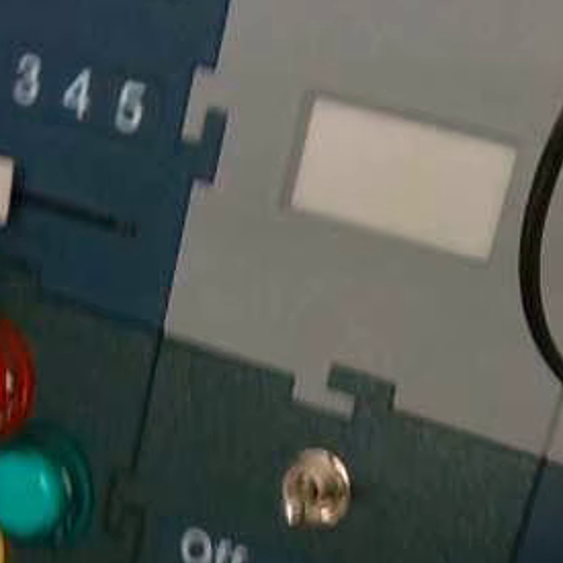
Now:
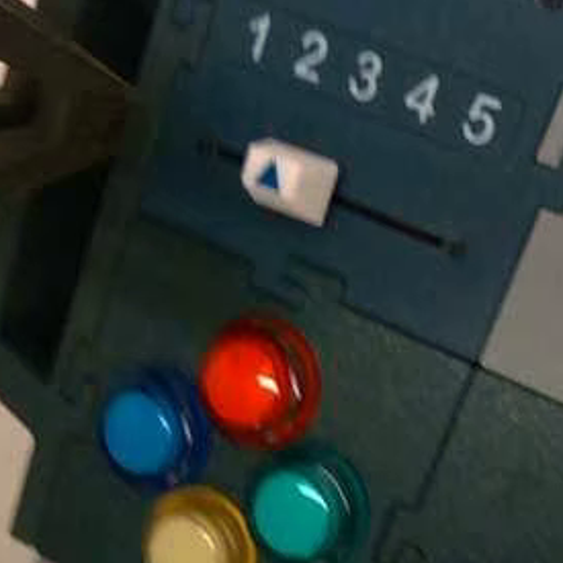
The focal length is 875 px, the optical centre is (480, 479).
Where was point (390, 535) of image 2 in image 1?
[113, 501]
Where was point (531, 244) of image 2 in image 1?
[190, 214]
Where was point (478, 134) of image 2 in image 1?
[129, 118]
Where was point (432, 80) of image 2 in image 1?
[85, 74]
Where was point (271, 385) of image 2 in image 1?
out of view
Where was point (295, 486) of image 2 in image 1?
[24, 467]
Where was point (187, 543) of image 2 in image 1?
out of view
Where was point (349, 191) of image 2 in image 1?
[29, 186]
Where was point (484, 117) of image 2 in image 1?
[133, 102]
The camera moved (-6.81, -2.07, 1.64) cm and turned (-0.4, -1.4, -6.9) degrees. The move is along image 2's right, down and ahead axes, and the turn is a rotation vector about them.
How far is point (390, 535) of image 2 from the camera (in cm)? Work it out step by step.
In image 1: (113, 501)
Lens distortion: small
Without the rotation = (113, 501) rotated by (0.4, 1.4, 6.9) degrees = (138, 452)
Disparity in x = 138 - 390 = -252 px
Pixels from centre = 138 - 480 = -342 px
Depth = (focal length × move right - pixels from centre × move ahead) / disparity = (875 × (-6.81) - (-342) × 1.64) / (-252) = (-5958.75 - (-560.88)) / (-252) = -5397.87 / (-252) = 21.4 cm
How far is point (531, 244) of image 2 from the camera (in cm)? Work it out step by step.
In image 1: (190, 214)
Lens distortion: small
Without the rotation = (190, 214) rotated by (0.4, 1.4, 6.9) degrees = (247, 178)
Disparity in x = 247 - 531 = -284 px
Pixels from centre = 247 - 480 = -233 px
Depth = (focal length × move right - pixels from centre × move ahead) / disparity = (875 × (-6.81) - (-233) × 1.64) / (-284) = (-5958.75 - (-382.12)) / (-284) = -5576.63 / (-284) = 19.6 cm
